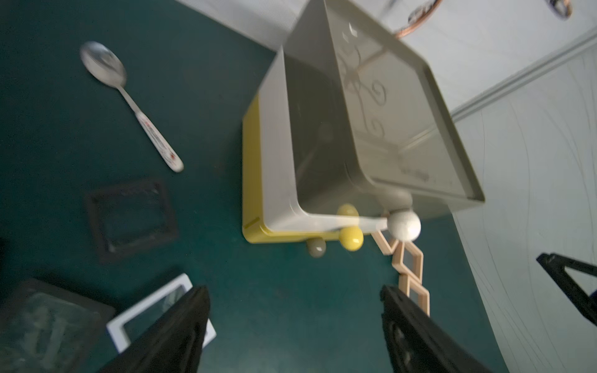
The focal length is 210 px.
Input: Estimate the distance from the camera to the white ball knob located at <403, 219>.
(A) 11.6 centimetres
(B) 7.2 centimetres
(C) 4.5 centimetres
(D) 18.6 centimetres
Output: (D)
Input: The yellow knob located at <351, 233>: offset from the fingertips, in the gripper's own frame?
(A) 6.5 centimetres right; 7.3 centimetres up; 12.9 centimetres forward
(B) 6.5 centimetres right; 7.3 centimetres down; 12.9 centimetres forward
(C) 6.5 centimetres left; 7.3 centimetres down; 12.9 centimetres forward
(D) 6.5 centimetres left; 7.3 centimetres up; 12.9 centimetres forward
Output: (B)
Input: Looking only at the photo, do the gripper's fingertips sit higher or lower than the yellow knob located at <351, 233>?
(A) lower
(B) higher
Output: (A)
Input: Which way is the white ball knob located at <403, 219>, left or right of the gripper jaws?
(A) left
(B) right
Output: (B)
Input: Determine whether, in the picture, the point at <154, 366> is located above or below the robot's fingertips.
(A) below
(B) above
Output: (A)
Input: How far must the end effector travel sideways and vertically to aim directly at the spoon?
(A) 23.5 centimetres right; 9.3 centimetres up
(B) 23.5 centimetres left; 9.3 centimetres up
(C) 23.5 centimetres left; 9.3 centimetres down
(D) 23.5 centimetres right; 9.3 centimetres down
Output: (B)
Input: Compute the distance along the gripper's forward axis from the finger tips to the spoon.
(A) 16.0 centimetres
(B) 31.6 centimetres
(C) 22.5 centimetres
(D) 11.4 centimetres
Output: (C)
